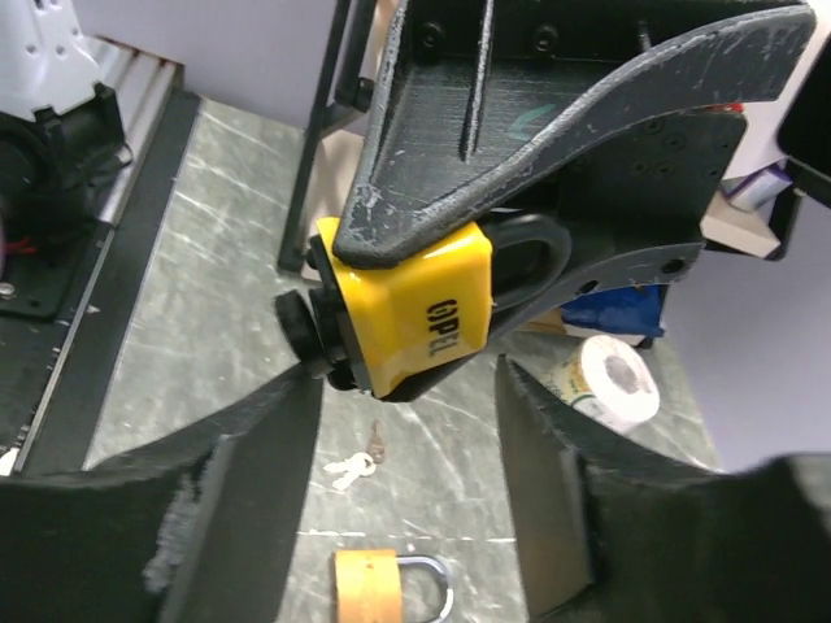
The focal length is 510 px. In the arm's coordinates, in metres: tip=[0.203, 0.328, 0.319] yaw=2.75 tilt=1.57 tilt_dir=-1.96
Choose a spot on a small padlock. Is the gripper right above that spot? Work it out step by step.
Small padlock: at (368, 574)
Spot straight below the gripper: (406, 372)
Gap right in the image ~ 0.095 m (as if seen from straight overhead; perspective puts the point's pixel left of the landing spot)
Gap up in the image ~ 0.010 m (as if seen from straight overhead; perspective puts the point's pixel below the landing spot)
Image right, in the arm's axes = (cos(yaw), sin(yaw)) = (cos(2.75), sin(2.75)) = (-0.924, 0.382)
Image up, in the arm's axes = (-sin(yaw), cos(yaw)) = (-0.382, -0.924)
Move = gap right * image right + gap up * image up = 0.095 * (-0.924, 0.382) + 0.010 * (-0.382, -0.924) = (-0.092, 0.027) m
Target = tip + move = (0.203, 0.328) + (-0.092, 0.027) = (0.111, 0.355) m
Length of the move = sqrt((-0.092)**2 + 0.027**2) = 0.096 m
Lined up (within 0.02 m)? 0.096 >= 0.02, so no
